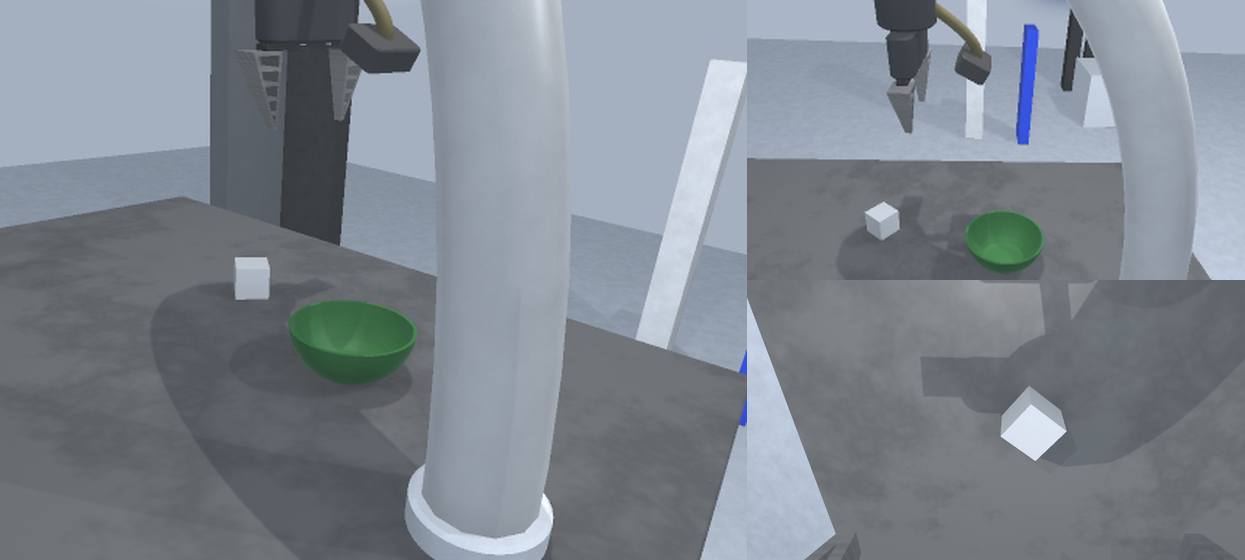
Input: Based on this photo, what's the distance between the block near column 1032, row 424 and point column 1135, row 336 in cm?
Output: My estimate is 10.1cm.
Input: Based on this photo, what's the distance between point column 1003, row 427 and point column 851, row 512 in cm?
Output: My estimate is 20.2cm.
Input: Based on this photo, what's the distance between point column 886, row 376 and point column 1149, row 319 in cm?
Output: My estimate is 20.8cm.
